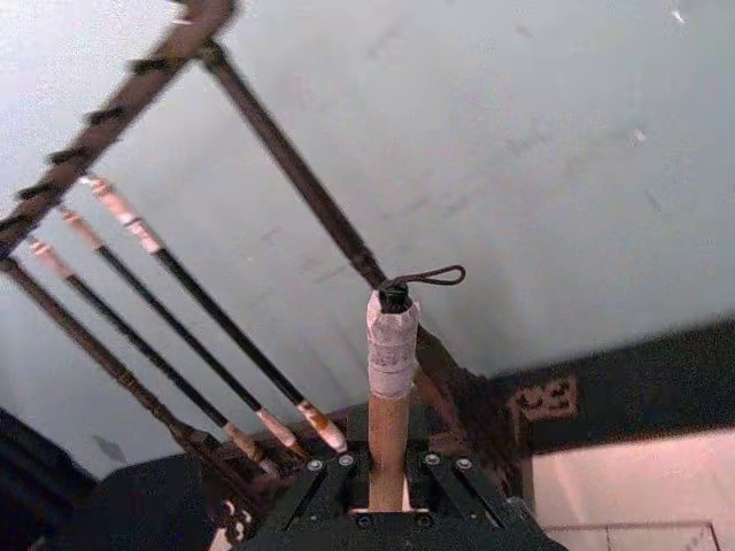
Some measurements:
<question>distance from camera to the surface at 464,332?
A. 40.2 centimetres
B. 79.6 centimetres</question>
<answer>A</answer>
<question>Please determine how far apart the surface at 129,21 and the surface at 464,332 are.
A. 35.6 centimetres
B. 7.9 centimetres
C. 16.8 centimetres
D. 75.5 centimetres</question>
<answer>A</answer>
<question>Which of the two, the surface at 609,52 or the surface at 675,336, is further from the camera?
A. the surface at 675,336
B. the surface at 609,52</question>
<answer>A</answer>
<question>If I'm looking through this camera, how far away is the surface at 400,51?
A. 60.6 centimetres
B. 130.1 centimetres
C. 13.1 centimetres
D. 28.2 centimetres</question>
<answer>D</answer>
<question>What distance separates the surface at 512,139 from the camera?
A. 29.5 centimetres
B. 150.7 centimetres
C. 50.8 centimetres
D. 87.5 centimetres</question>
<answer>A</answer>
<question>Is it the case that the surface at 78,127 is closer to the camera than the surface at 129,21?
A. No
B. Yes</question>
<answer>A</answer>
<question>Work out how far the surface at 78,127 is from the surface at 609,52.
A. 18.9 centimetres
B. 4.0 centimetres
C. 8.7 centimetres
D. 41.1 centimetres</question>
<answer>D</answer>
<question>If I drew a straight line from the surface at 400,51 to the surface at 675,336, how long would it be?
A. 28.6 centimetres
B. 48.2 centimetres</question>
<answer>A</answer>
